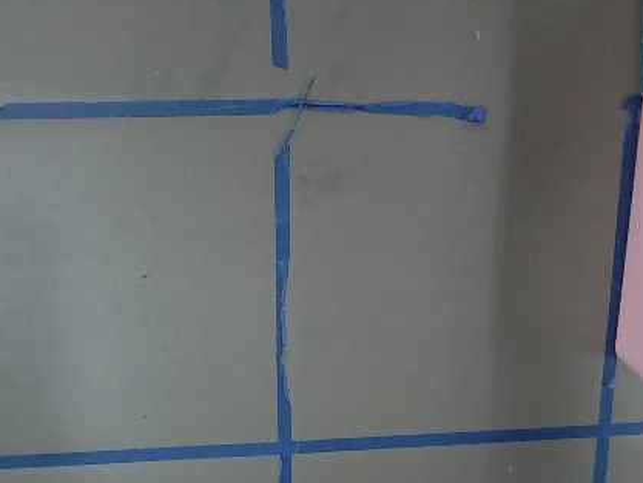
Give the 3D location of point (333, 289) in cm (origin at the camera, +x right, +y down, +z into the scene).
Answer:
(0.8, 3.3, 48.5)

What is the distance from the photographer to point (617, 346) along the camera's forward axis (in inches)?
20.14

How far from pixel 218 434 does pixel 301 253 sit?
140mm

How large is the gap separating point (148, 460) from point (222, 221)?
0.177m

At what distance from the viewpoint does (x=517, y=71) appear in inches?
18.65

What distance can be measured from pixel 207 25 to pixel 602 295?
32.4cm

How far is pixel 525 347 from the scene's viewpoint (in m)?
0.510

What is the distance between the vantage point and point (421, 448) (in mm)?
515

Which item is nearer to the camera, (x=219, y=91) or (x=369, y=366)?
(x=219, y=91)

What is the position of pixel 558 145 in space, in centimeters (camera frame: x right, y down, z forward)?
(15.8, -6.4, 48.6)

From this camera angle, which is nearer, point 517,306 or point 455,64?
point 455,64

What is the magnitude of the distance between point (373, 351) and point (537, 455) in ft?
0.492

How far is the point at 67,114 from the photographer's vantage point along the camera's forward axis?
445 mm

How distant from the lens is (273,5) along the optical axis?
44.8cm

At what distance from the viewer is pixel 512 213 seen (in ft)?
1.610

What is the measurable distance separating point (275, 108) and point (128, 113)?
0.092 m

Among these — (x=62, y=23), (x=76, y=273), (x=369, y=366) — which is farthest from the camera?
(x=369, y=366)

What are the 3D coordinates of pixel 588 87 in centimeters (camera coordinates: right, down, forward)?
(17.5, -10.1, 48.1)

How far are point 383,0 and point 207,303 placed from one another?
22.5 centimetres

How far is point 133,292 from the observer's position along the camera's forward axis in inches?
18.49

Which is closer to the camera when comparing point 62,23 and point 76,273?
point 62,23

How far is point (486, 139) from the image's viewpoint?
0.479m

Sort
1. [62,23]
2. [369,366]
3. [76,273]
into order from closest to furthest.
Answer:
[62,23] < [76,273] < [369,366]
